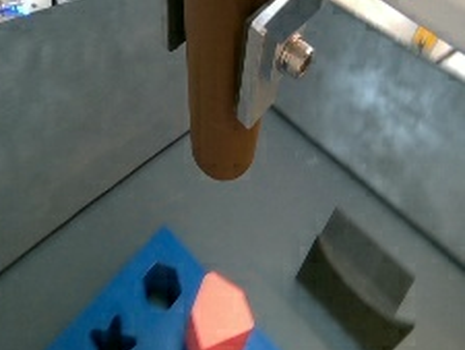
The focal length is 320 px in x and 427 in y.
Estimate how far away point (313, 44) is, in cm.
65.6
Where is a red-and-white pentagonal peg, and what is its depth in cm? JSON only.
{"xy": [222, 322], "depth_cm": 28.9}
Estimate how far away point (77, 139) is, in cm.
44.6
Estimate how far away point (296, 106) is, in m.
0.645
